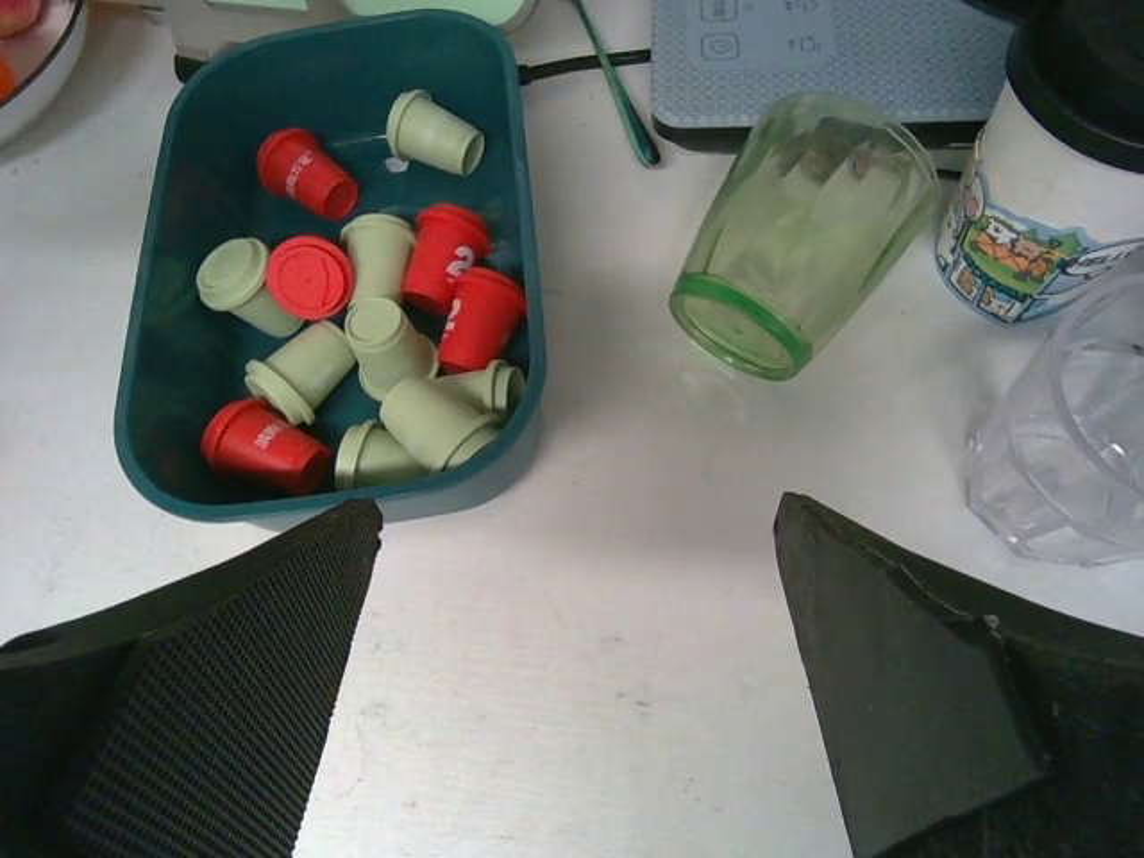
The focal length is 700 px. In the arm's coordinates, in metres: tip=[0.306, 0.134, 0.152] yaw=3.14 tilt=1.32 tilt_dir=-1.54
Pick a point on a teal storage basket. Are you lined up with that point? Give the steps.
Teal storage basket: pixel (331, 81)
Where the gripper would land if lowered vertically: (608, 632)
Offset right in the picture: about -0.129 m
Offset up in the picture: about 0.262 m
Picture right, in the arm's axes = (cos(yaw), sin(yaw)) = (cos(3.14), sin(3.14)) = (-1.000, 0.002)
Picture up, in the arm's axes = (-sin(yaw), cos(yaw)) = (-0.002, -1.000)
Move = offset right * picture right + offset up * picture up = -0.129 * (-1.000, 0.002) + 0.262 * (-0.002, -1.000) = (0.128, -0.262) m
New position = tip + move = (0.306, 0.134) + (0.128, -0.262) = (0.434, -0.128) m
Length of the move = sqrt(0.128^2 + (-0.262)^2) = 0.292 m
Lined up (within 0.02 m)? 0.292 >= 0.02, so no
